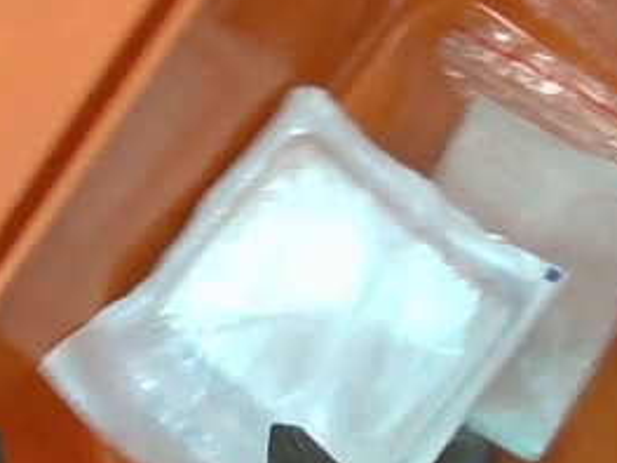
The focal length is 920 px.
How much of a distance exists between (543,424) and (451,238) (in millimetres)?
55

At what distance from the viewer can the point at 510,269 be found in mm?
239

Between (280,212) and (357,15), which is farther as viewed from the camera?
(357,15)

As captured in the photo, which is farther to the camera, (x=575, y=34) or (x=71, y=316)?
(x=575, y=34)

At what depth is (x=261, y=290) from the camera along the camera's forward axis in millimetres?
240

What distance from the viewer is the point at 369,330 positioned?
0.774 feet

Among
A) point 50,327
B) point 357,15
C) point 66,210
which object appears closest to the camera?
point 66,210

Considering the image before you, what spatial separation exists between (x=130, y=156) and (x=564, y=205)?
134mm

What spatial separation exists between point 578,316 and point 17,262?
0.15 m

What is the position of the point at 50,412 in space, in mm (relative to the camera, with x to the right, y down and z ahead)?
(-81, 57, 279)

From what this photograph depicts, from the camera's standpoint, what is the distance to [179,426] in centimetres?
23.8

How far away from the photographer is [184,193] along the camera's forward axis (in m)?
0.25

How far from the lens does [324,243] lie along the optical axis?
240mm

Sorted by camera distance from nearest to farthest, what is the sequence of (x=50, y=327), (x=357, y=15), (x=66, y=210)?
(x=66, y=210), (x=50, y=327), (x=357, y=15)

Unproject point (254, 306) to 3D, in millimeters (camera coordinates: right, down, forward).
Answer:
(-14, 20, 240)

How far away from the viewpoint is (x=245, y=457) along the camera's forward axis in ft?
0.77

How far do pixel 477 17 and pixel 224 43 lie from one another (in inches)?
4.42

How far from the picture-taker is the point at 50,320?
231 millimetres

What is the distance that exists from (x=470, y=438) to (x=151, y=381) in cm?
8.6

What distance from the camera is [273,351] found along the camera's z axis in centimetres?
23.8

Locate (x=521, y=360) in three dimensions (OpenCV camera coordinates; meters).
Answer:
(0.056, 0.034, 0.251)

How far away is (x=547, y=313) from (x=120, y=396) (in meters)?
0.12
